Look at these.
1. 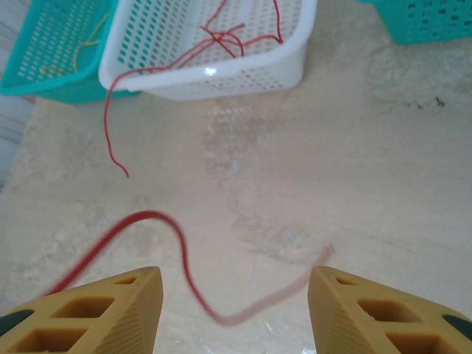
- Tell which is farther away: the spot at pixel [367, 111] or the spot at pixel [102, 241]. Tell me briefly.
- The more distant is the spot at pixel [102, 241].
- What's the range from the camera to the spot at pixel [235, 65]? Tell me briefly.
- Approximately 25.9 centimeters.
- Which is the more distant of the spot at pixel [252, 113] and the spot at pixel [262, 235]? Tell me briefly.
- I'd go with the spot at pixel [252, 113].
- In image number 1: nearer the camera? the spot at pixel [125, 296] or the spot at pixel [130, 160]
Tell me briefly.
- The spot at pixel [125, 296] sits closer.
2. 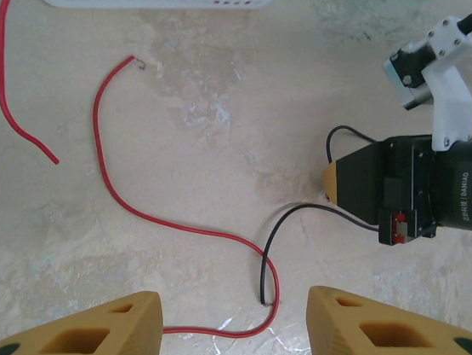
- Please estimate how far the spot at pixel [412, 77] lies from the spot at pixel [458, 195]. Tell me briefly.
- Best guess: 8.0 centimeters.
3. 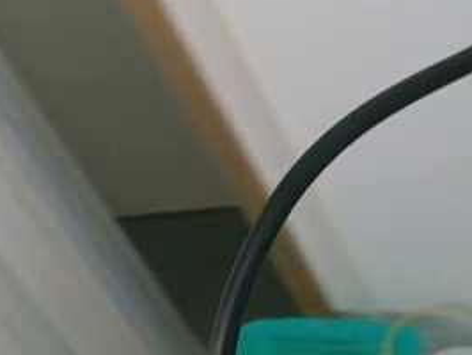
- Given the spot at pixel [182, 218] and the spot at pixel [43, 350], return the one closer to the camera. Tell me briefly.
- That's the spot at pixel [43, 350].
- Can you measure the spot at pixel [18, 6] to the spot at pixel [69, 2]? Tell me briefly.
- About 28.9 centimeters.
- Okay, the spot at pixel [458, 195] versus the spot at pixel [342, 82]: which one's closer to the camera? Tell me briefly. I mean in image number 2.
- Going with the spot at pixel [458, 195].
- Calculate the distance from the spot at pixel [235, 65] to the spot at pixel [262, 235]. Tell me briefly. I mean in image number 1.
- Somewhere around 17.3 centimeters.
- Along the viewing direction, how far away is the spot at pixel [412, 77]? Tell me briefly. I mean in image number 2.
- 21.6 centimeters.
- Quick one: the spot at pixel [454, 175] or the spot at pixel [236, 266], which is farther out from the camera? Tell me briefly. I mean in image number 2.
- The spot at pixel [236, 266] is further away.
